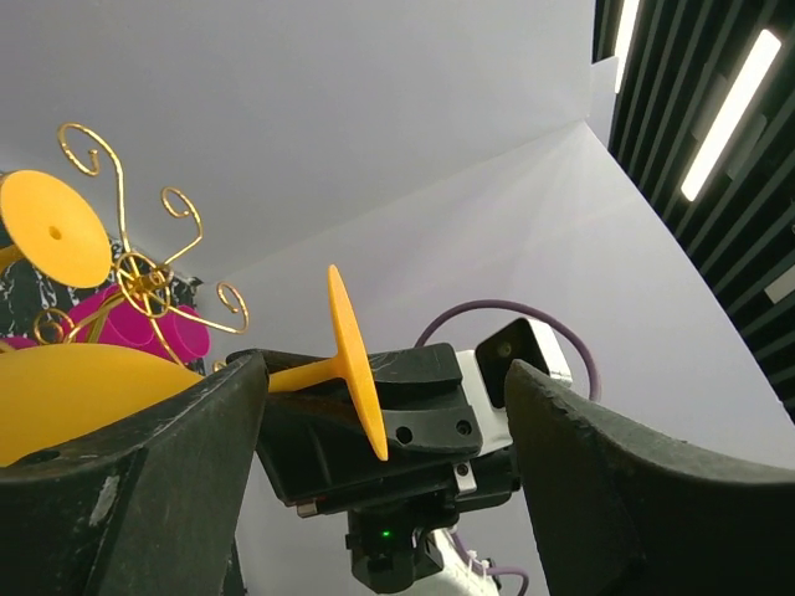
Is the disc at (51, 222) still farther away than 58 mm along the line the tool tip is pointing?
Answer:
yes
Left or right of the claw is the disc at (51, 222)? Use a full sentence.
Answer:
The disc at (51, 222) lies to the gripper's left.
